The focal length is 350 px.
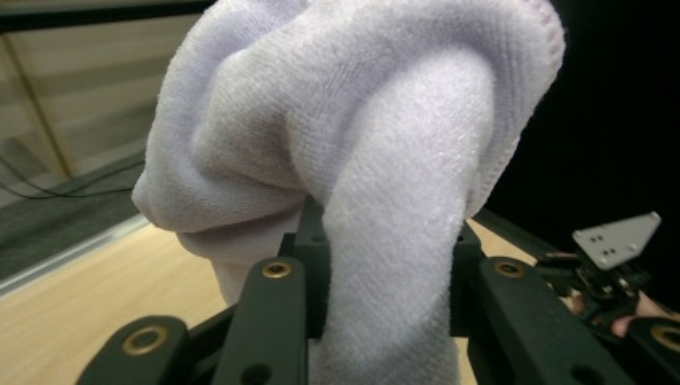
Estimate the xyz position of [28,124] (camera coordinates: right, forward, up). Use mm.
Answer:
(-1056, 1168, 232)

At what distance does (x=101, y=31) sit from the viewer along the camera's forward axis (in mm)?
1214

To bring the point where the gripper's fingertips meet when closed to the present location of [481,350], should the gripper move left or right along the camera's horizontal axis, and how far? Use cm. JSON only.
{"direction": "right", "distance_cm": 2.0}

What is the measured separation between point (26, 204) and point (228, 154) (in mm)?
1576

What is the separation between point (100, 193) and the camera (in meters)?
1.343

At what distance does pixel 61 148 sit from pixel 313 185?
1.594 meters

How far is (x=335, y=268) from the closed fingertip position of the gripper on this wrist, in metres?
0.036

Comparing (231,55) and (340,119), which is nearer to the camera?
(340,119)

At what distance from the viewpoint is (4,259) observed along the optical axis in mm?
1078

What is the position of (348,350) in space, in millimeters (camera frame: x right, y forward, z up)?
(2, 78, -35)

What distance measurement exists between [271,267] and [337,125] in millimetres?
37

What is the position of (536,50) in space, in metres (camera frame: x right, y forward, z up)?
(0.043, 0.076, 0.031)

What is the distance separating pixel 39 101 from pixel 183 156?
4.756 feet

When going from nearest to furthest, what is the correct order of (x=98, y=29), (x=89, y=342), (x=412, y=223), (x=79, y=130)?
(x=412, y=223), (x=89, y=342), (x=98, y=29), (x=79, y=130)

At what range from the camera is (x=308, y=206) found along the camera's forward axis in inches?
3.83

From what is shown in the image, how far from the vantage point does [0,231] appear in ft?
3.745

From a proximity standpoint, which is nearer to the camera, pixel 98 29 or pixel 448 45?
pixel 448 45

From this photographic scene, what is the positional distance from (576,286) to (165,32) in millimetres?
1609

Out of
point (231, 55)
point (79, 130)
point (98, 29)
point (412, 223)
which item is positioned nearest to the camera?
point (412, 223)

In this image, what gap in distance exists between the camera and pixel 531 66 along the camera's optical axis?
0.077m

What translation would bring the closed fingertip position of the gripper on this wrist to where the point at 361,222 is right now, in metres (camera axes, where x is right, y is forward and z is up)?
(-0.005, -0.035, 0.001)

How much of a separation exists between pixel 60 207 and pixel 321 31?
155.3 cm

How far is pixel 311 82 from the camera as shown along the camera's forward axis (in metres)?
0.083

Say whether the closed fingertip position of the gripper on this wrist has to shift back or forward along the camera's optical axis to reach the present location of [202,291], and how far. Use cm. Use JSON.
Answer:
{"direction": "forward", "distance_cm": 32.8}

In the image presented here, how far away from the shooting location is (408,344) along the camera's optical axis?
7.6 centimetres

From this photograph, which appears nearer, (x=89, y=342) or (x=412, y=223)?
(x=412, y=223)

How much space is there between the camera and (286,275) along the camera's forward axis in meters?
0.070
